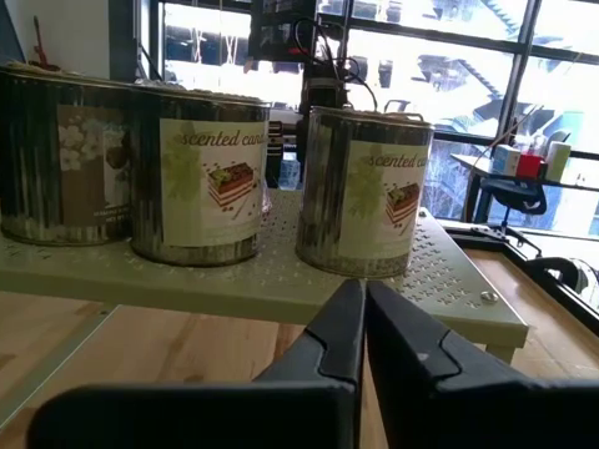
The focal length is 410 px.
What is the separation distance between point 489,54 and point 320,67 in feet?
11.242

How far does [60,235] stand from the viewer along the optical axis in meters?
0.238

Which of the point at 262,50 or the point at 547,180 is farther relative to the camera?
the point at 547,180

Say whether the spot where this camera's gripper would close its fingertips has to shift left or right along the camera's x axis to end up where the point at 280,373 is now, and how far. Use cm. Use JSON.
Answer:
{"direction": "left", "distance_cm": 2.2}

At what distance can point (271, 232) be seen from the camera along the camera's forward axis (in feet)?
0.957

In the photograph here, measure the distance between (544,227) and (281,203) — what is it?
156.34 inches

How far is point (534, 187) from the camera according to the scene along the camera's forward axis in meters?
2.529

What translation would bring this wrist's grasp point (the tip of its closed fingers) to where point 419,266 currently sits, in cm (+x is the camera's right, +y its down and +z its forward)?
(5.9, 0.9, 15.1)

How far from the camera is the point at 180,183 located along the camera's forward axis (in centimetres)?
21.5

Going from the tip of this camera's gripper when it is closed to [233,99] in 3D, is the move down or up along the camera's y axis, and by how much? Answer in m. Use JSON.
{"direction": "up", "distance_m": 0.083}

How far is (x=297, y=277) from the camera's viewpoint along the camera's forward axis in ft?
0.746

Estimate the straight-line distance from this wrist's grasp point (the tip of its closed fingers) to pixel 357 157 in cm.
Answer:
12.2

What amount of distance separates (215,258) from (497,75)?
12.800ft

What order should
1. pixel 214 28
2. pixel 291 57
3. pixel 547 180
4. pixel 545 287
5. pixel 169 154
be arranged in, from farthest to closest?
pixel 214 28
pixel 547 180
pixel 291 57
pixel 545 287
pixel 169 154

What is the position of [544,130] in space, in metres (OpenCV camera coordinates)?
(2.240, -0.861, 3.514)

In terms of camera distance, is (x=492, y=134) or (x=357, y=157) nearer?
(x=357, y=157)

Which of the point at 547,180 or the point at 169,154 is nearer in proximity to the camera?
the point at 169,154

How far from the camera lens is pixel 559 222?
3570mm

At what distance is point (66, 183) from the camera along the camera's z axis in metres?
0.230

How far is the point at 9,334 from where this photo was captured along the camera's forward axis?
1.335 feet

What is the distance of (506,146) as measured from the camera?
2389 mm

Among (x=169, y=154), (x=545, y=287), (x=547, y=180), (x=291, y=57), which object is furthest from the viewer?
(x=547, y=180)

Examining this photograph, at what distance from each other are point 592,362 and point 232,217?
45.8 cm

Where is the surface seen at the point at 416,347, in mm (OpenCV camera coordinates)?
(20, 21, 67)

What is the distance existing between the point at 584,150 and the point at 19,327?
435.6 centimetres

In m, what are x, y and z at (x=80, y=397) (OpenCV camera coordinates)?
(-0.018, 0.015, 0.036)

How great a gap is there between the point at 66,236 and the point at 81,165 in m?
0.042
